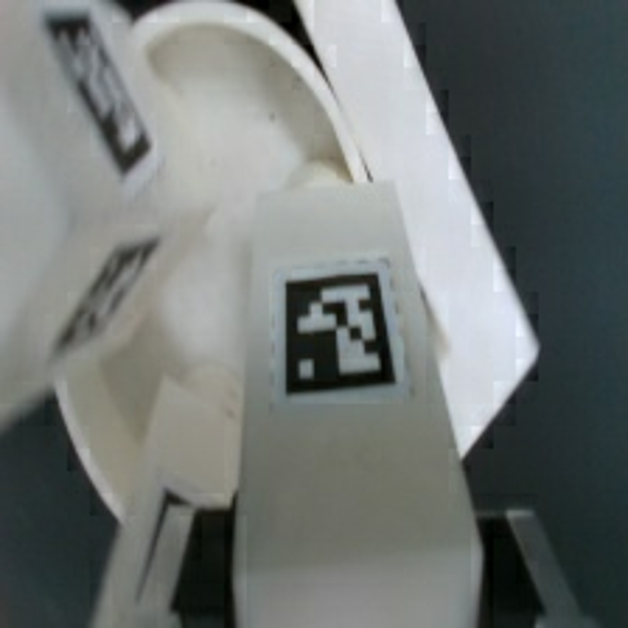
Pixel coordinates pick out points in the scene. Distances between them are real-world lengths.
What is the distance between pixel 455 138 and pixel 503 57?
0.068 ft

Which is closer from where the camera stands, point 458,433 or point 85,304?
point 85,304

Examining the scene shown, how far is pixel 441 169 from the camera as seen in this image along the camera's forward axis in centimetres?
12.4

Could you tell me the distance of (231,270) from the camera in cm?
15.0

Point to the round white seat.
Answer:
(239, 155)

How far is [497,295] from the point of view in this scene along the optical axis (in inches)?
5.18

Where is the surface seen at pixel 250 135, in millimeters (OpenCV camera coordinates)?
(-22, -32, 143)

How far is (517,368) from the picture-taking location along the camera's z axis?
5.38 inches

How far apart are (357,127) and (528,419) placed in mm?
103

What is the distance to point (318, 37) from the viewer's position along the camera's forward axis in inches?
4.57

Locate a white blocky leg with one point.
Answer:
[343,421]

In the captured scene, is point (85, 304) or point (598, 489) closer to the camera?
point (85, 304)

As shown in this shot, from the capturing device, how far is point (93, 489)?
0.573 feet

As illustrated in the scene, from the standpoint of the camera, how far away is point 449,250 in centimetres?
12.8

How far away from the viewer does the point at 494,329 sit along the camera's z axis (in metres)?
0.134

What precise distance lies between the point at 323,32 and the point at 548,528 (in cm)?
14.7

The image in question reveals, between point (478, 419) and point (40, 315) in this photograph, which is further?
point (478, 419)

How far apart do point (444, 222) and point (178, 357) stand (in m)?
0.093

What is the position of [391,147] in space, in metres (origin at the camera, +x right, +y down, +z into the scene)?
(0.020, -0.025, 0.122)
